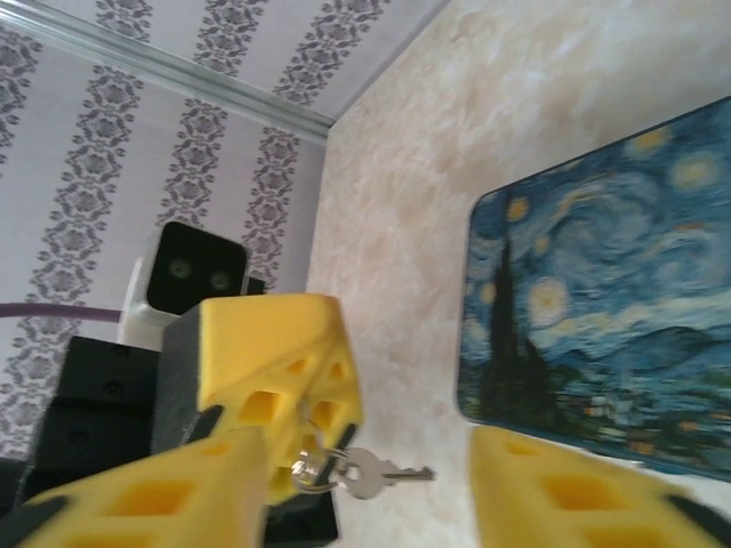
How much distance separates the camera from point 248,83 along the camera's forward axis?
76.3cm

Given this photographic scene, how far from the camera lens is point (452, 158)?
434mm

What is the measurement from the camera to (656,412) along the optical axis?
0.156 m

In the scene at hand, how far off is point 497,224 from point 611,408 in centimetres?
11.3

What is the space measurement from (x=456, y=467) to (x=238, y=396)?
0.917 ft

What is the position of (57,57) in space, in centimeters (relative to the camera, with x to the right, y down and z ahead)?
(-45.9, -33.0, 66.3)

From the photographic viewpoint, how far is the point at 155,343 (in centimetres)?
18.8

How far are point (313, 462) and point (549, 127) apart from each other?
29.9cm

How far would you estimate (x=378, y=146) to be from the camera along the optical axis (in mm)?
596

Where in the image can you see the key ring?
(313, 467)

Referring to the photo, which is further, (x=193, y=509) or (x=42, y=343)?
(x=42, y=343)

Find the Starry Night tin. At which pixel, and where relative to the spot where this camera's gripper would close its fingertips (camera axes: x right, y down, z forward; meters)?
(605, 331), offset (0.095, -0.014, 0.085)

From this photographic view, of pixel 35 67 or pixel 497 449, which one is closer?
pixel 497 449

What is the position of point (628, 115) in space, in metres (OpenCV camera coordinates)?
(0.162, -0.100, 0.273)

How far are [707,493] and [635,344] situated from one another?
3.75 inches

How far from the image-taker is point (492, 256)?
24.6 cm

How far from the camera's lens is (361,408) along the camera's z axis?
135 millimetres

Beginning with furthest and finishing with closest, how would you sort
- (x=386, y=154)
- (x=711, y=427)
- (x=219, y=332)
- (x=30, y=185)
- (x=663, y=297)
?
(x=30, y=185)
(x=386, y=154)
(x=663, y=297)
(x=711, y=427)
(x=219, y=332)

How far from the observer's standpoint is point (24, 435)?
580 mm
